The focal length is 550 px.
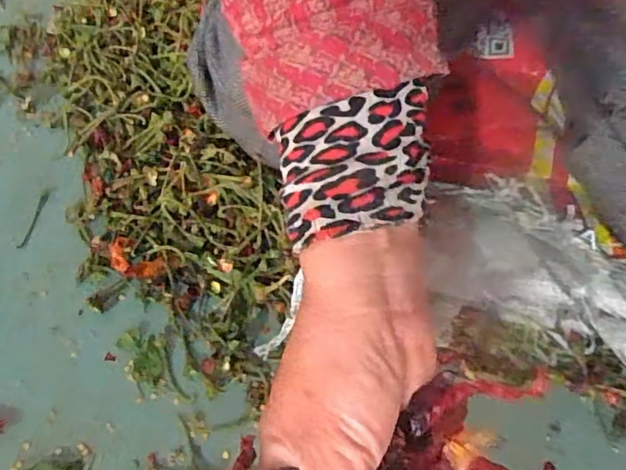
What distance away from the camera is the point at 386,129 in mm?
244

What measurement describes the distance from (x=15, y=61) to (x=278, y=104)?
299 millimetres

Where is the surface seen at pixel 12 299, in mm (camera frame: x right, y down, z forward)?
(-192, 41, 323)

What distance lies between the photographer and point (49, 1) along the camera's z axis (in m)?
0.453

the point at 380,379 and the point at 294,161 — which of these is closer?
the point at 380,379

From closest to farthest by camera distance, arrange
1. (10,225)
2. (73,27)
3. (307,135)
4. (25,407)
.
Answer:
1. (307,135)
2. (25,407)
3. (10,225)
4. (73,27)

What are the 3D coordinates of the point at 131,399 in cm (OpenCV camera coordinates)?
(-10.8, 9.6, 31.5)

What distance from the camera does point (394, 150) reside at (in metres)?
0.242

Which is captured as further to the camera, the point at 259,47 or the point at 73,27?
the point at 73,27

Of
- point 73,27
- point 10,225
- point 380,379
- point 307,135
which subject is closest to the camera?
point 380,379

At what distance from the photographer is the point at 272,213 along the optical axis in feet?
1.142

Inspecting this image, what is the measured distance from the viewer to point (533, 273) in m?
0.342

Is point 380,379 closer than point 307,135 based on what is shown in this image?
Yes

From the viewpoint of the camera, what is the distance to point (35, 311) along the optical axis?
321mm

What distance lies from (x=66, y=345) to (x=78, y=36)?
0.267 meters

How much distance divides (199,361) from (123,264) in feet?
0.253

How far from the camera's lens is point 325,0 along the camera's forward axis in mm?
239

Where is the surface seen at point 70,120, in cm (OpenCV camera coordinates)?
(-18.7, -8.8, 39.0)

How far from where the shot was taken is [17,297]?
1.060ft

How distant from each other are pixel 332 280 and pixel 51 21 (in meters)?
0.377

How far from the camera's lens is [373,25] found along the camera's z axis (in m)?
0.239

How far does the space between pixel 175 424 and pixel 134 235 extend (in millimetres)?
120

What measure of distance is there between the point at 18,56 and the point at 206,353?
0.298 m
